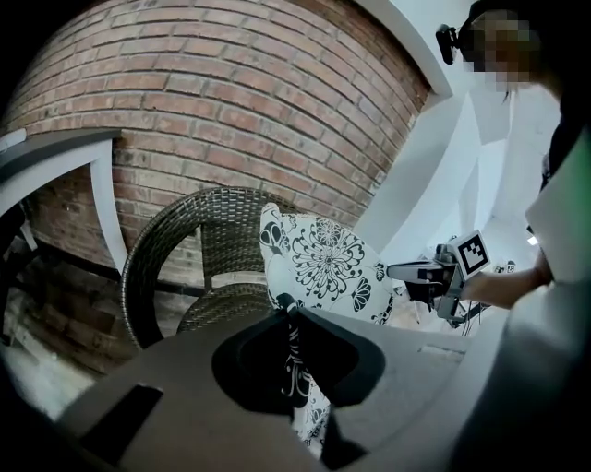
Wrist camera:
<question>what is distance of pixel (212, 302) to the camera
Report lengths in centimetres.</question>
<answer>35.0</answer>
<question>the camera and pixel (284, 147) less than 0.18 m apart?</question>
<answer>nope</answer>
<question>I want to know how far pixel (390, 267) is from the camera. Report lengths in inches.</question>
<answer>9.6</answer>
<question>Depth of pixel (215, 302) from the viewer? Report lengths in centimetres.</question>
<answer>35.5</answer>
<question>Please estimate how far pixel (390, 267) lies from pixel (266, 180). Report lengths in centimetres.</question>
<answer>41.6</answer>
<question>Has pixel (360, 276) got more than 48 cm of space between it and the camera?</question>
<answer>nope</answer>
